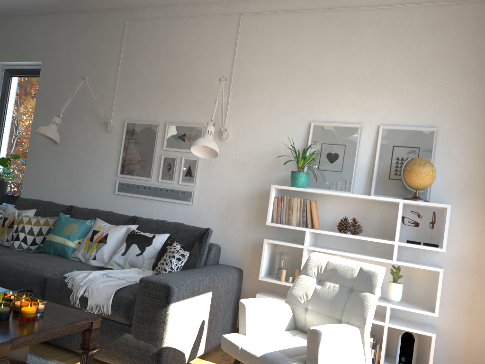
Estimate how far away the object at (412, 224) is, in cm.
280.7
